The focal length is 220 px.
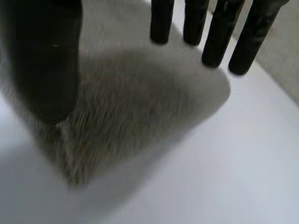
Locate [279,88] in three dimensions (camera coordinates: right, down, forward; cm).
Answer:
(33.0, -5.8, 54.7)

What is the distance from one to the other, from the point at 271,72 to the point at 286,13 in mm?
145

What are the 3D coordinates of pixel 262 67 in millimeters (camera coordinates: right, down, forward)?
(301, -118, 572)

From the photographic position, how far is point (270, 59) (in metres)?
0.560

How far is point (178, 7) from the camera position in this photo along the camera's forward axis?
1.637 feet

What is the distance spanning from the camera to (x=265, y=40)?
55.3 cm

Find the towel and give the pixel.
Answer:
(137, 98)

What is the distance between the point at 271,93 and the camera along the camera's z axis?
0.494m

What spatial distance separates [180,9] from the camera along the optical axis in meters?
0.498

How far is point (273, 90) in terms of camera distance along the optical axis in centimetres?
50.8

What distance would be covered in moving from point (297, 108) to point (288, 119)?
123 mm

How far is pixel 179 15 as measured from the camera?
474 millimetres

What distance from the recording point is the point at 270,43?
548 mm
